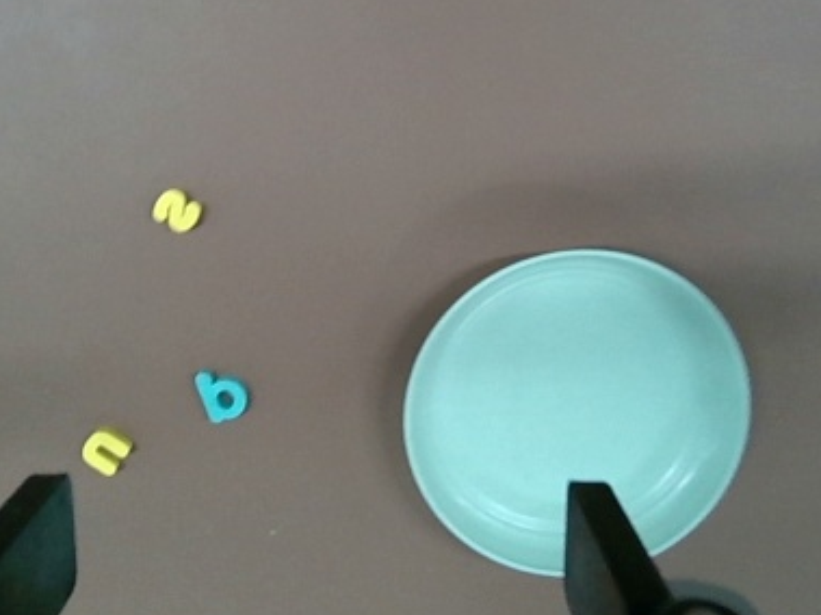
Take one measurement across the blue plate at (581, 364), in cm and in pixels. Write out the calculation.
Physical size ≈ 19.8 cm
Opposite edges: (408, 446), (746, 371)
Apparent size = √((746 − 408)² + (446 − 371)²) = 346 px
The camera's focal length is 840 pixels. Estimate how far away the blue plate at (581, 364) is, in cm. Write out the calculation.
Depth = focal length × physical size ÷ apparent size = 840 × 19.8 ÷ 346 = 48.1 cm
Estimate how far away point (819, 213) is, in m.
0.48
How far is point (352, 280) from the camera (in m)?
0.49
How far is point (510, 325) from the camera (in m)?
0.49
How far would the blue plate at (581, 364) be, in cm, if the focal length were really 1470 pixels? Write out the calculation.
Depth = focal length × physical size ÷ apparent size = 1470 × 19.8 ÷ 346 = 84.1 cm
